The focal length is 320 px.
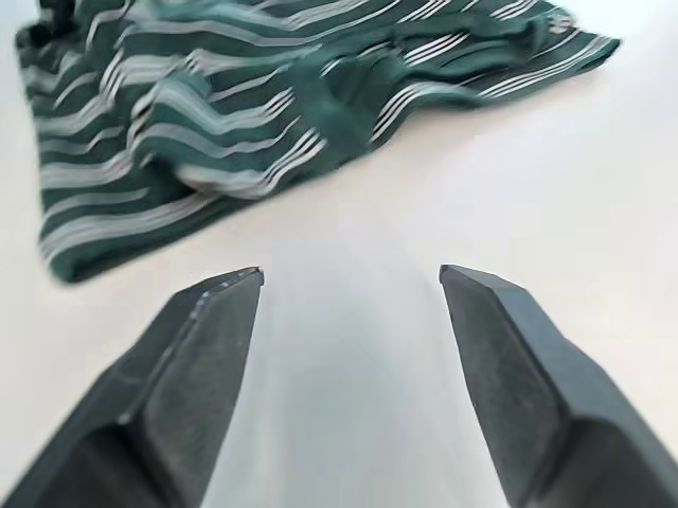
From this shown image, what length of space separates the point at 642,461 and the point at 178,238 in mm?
151

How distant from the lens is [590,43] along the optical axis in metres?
0.18

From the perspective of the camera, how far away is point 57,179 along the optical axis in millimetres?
152

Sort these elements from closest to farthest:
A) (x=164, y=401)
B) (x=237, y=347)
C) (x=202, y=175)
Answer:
(x=164, y=401) < (x=237, y=347) < (x=202, y=175)

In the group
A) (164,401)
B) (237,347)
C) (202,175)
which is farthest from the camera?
(202,175)

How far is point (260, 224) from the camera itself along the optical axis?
141 millimetres

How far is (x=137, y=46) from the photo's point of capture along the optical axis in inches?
6.33

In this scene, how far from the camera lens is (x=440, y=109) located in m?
0.17

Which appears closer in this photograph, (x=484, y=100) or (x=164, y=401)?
(x=164, y=401)

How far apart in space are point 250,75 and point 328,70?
0.131ft

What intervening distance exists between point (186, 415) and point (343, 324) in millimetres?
56

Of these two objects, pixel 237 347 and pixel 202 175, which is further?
pixel 202 175

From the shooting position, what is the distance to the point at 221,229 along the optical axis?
0.14 meters

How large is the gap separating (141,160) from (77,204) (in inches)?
1.46

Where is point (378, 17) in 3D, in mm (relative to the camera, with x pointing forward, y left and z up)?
(190, -21, 147)

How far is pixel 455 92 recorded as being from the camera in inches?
6.59

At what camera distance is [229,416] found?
2.93 inches

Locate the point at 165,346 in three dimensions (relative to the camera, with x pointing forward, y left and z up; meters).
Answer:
(0.059, 0.033, -0.015)

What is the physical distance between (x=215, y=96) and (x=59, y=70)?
0.11m

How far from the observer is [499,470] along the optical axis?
0.07 meters

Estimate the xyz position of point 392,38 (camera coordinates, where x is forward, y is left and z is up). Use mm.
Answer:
(182, -28, 129)

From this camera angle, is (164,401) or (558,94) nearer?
(164,401)

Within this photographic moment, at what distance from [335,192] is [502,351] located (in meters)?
0.11
